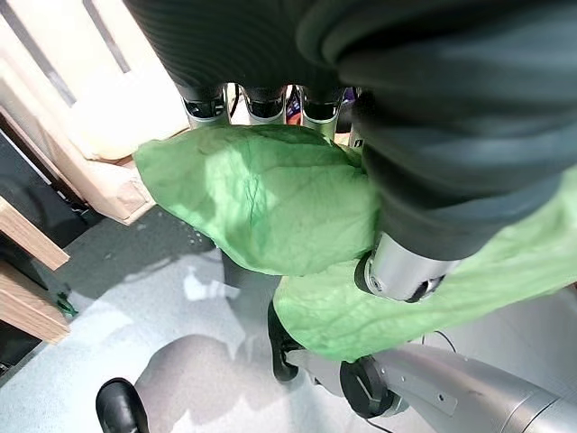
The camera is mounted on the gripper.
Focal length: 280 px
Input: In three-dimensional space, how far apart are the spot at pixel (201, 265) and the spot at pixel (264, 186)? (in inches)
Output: 26.2 in
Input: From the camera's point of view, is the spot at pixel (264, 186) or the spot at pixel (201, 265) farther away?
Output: the spot at pixel (201, 265)
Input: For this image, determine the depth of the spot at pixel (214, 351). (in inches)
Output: 26.8 in
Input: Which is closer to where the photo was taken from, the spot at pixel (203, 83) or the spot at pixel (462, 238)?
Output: the spot at pixel (462, 238)
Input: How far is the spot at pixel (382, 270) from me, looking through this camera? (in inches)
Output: 3.5 in
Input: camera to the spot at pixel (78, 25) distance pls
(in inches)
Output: 11.5 in
